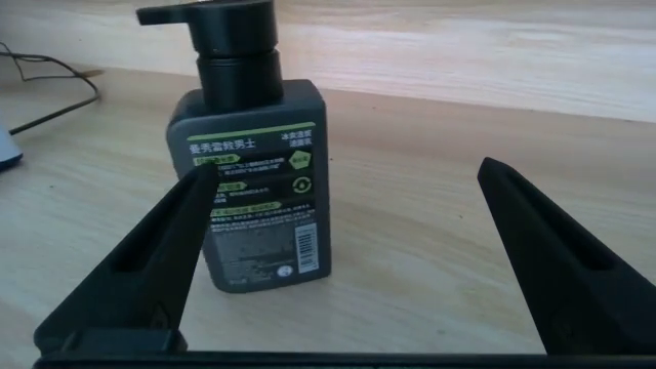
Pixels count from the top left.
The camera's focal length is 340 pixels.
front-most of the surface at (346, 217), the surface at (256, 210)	surface at (256, 210)
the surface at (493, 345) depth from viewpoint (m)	0.145
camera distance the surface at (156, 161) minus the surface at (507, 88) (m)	-0.055
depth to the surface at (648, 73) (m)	0.302
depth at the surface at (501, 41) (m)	0.344
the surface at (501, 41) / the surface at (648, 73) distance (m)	0.129
